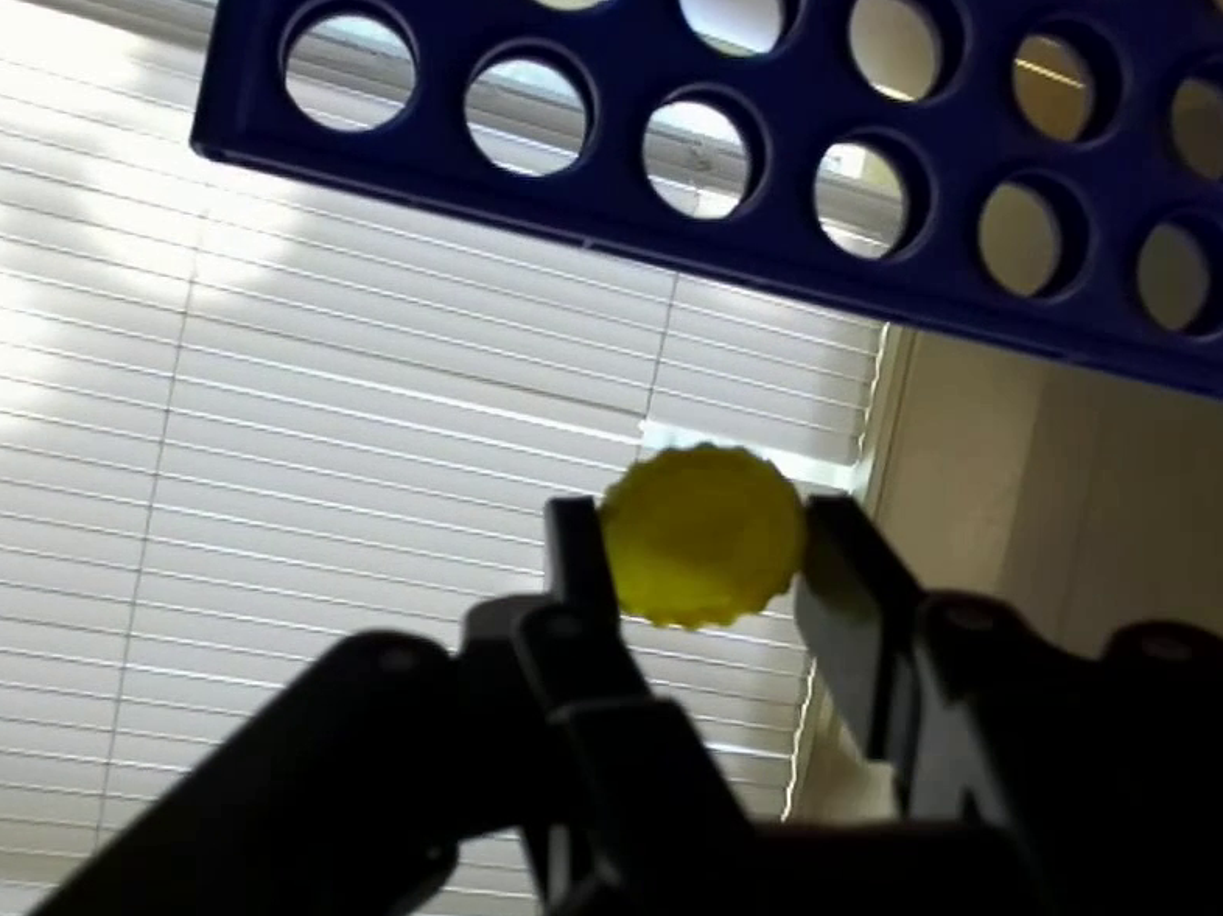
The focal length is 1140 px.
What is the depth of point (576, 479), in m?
0.824
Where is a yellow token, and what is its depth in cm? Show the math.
Pixel: (699, 515)
Edges: (690, 448), (718, 624)
Span in the image = √((718 − 690)² + (624 − 448)²) = 178 px
Actual span ≈ 2.5 cm
Distance from the camera = focal length × actual span / span in the image = 1140 × 2.5 / 178 = 16.0 cm
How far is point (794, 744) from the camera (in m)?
0.885
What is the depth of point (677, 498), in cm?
16.1
